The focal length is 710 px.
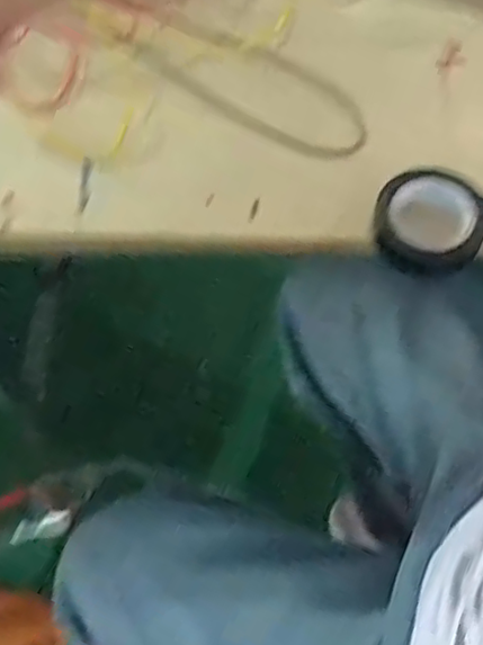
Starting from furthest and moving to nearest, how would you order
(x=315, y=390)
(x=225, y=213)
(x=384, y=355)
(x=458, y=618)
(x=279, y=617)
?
(x=315, y=390)
(x=384, y=355)
(x=279, y=617)
(x=225, y=213)
(x=458, y=618)

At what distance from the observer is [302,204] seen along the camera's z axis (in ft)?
1.359

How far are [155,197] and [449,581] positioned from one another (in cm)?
26.4

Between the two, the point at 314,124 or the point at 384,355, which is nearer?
the point at 314,124

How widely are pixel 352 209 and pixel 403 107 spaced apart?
0.071m

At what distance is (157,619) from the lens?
0.467 meters

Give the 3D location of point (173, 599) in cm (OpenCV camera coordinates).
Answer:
(-4.4, 18.2, 47.1)

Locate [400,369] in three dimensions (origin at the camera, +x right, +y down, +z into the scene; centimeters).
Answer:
(11.9, 3.5, 53.6)

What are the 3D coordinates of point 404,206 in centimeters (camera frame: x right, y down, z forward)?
(8.9, -6.3, 38.8)

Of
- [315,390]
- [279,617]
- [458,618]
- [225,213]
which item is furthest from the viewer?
[315,390]

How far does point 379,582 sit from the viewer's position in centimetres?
48.2

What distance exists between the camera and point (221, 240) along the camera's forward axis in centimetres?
39.8

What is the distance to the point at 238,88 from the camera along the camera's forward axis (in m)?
0.426

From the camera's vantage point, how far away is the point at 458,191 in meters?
0.389

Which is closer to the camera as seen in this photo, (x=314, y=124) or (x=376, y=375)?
(x=314, y=124)

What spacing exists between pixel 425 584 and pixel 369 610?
5.0cm

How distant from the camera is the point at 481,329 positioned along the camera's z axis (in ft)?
1.657

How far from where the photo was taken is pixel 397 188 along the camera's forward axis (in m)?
0.391

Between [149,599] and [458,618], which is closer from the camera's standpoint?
[458,618]

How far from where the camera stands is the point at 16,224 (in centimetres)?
40.4

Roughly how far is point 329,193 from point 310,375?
0.806ft

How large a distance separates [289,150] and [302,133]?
1.3 centimetres

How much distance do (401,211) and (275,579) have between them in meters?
0.258
